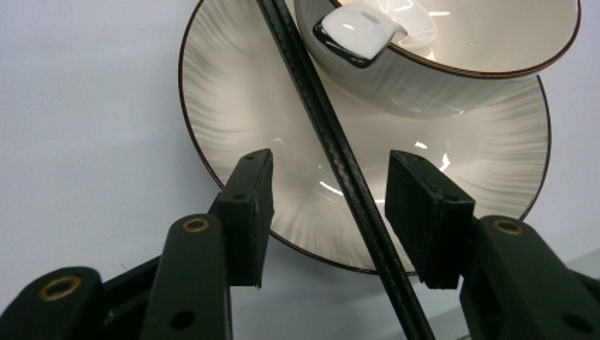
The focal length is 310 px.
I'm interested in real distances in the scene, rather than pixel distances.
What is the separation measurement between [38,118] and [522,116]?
0.803 feet

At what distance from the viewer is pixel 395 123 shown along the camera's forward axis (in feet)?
0.55

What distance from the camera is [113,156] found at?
0.15m

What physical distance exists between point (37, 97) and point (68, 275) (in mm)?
138

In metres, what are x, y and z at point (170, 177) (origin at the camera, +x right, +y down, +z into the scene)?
(-0.063, 0.004, 0.148)

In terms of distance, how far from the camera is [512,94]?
16.5 cm

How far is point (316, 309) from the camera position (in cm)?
13.9

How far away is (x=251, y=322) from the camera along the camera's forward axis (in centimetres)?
13.3

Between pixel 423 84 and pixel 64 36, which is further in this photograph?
pixel 64 36

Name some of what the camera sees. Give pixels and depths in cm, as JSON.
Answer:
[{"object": "saucer", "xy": [234, 121], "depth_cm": 15.1}, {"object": "black chopsticks", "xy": [333, 149], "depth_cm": 10.9}]

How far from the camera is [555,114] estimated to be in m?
0.20

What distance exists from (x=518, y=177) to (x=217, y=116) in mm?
148

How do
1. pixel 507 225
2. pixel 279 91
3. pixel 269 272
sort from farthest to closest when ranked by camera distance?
pixel 279 91 → pixel 269 272 → pixel 507 225

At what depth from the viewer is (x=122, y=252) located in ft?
0.44

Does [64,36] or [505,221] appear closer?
[505,221]

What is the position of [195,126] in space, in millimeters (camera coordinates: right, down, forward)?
(-43, -18, 128)

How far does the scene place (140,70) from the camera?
0.17m

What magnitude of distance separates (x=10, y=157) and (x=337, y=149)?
0.494 ft
